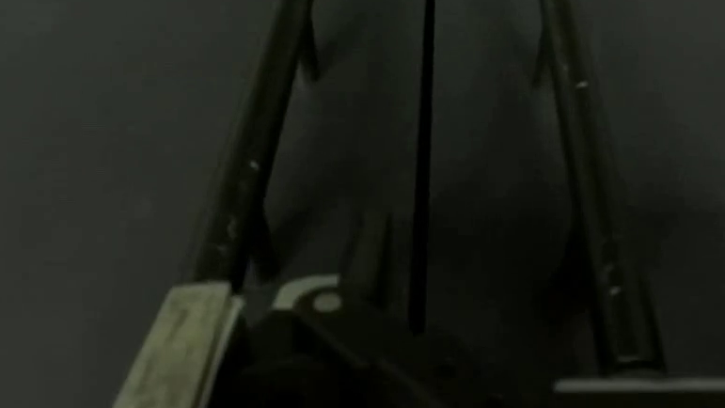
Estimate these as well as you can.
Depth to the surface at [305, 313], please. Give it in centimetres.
11.8 cm.
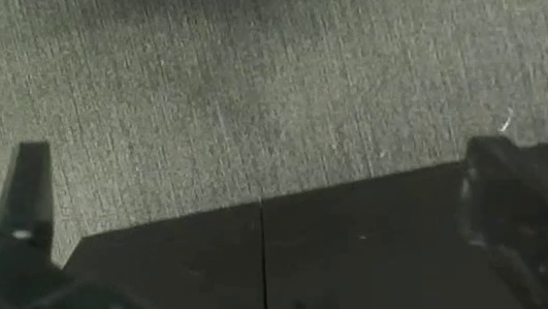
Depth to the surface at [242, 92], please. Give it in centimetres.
134.5 cm.
